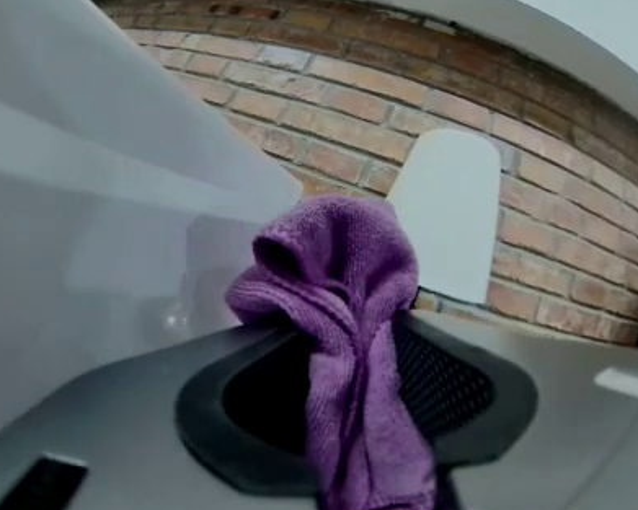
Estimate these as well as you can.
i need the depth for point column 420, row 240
From the viewpoint of this photo, point column 420, row 240 is 22.8 centimeters away.
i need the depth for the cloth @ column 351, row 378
From the viewpoint of this photo, the cloth @ column 351, row 378 is 9.6 centimeters away.
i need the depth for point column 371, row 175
From the viewpoint of this photo, point column 371, row 175 is 38.0 centimeters away.
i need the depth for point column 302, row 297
From the viewpoint of this photo, point column 302, row 297 is 9.0 centimeters away.
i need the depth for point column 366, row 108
From the viewpoint of this photo, point column 366, row 108 is 37.1 centimeters away.
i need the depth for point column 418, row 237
From the viewpoint of this photo, point column 418, row 237 is 23.0 centimeters away.
